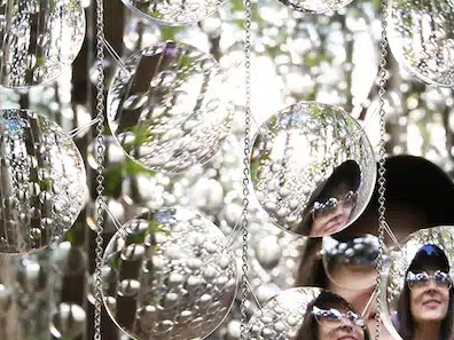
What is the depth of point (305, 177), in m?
0.665
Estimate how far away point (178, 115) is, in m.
0.640
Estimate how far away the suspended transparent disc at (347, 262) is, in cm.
74.8
